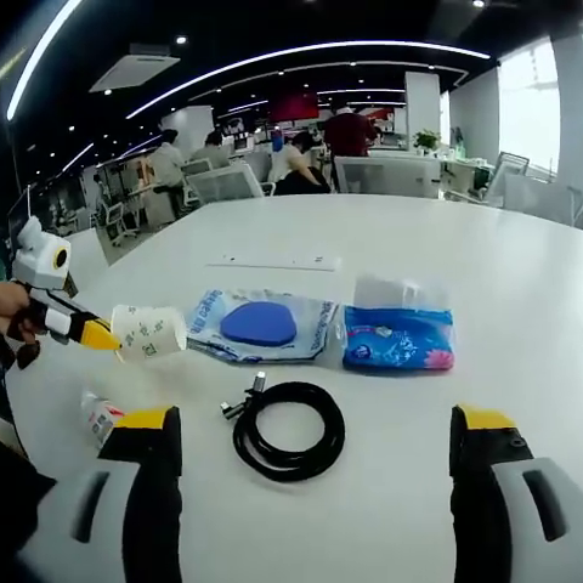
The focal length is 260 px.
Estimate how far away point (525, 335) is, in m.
0.292
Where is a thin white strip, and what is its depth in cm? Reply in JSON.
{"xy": [273, 261], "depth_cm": 54.8}
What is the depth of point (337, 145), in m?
2.520
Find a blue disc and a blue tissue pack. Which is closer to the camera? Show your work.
Blue disc: pixel (256, 326), depth ~ 35.6 cm
Blue tissue pack: pixel (400, 334), depth ~ 29.6 cm
Compare the depths: 29.6 < 35.6
Closer to the camera: blue tissue pack
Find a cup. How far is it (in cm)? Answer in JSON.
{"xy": [151, 332], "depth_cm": 24.1}
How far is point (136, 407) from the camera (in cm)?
26.2
